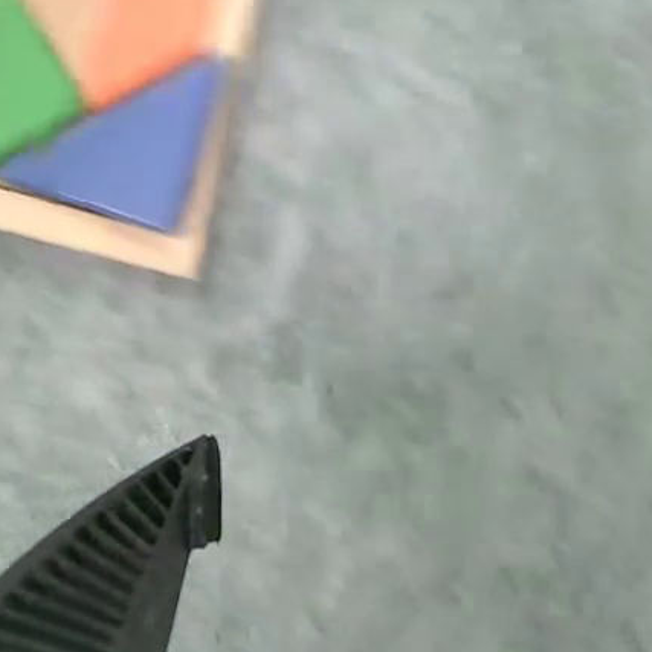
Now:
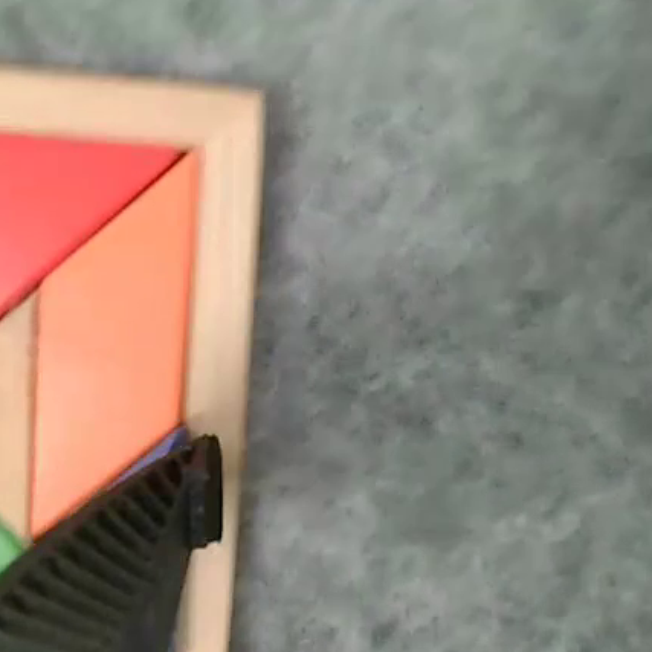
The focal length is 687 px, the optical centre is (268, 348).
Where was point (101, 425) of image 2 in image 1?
[163, 23]
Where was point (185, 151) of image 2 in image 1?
out of view
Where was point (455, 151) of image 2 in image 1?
out of view
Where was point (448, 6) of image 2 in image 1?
out of view
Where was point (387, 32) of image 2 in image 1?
out of view
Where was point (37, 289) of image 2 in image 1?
out of view
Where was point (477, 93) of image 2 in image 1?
out of view
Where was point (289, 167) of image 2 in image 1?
out of view
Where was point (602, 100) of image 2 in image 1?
out of view
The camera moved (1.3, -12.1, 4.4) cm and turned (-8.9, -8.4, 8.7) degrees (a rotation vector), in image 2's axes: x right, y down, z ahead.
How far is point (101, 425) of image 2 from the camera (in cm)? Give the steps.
Same point in image 1: (163, 23)
Lens distortion: small
Corrected for the turn = (163, 23) rotated by (8.9, 8.4, -8.7) degrees = (200, -97)
Disparity in y = -97 - 425 = -522 px
Pixels from centre = -97 - 348 = -445 px
Depth = (focal length * move down - pixels from centre * move ahead) / disparity = (687 * (-12.1) - (-445) * 4.4) / (-522) = (-8312.7 - (-1958)) / (-522) = -6354.7 / (-522) = 12.2 cm
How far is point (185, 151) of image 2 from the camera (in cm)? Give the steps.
Same point in image 1: out of view, so can't triangulate
Estimated depth: about 11.5 cm
